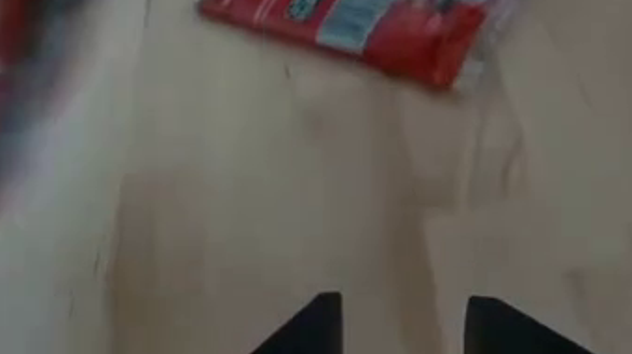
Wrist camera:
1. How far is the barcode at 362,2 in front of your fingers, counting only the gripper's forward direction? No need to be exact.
20 centimeters
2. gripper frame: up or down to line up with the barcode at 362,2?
up
